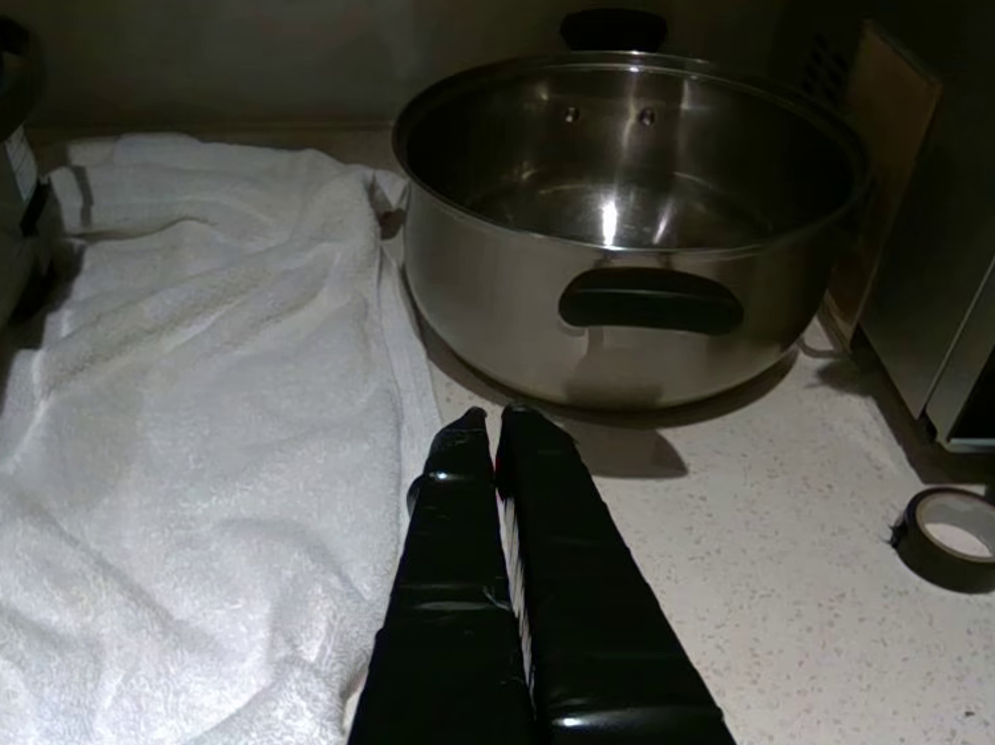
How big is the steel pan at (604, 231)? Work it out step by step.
True span ≈ 20.5 cm
Edge pixels: (404, 231), (832, 231)
Apparent span = 832 − 404 = 428 px
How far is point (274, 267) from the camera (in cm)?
53.3
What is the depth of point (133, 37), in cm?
61.7
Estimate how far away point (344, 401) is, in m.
0.454
